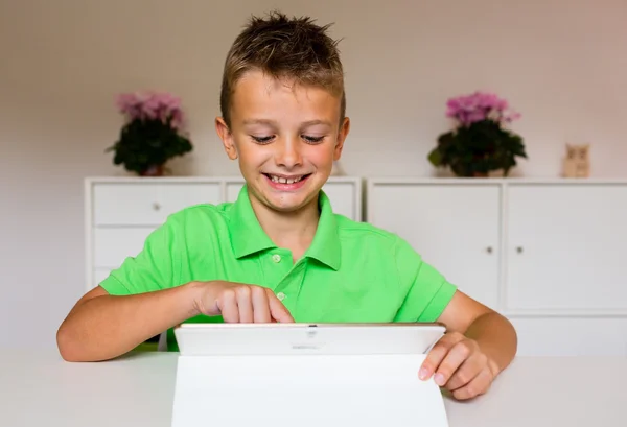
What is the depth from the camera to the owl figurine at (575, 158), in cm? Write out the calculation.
Opposite edges: (575, 144), (575, 177)
Real size across the line of sight: about 15.5 cm
Apparent size = 177 - 144 = 33 px
Focal length: about 630 px
Depth = focal length * real size / apparent size = 630 * 15.5 / 33 = 295.9 cm
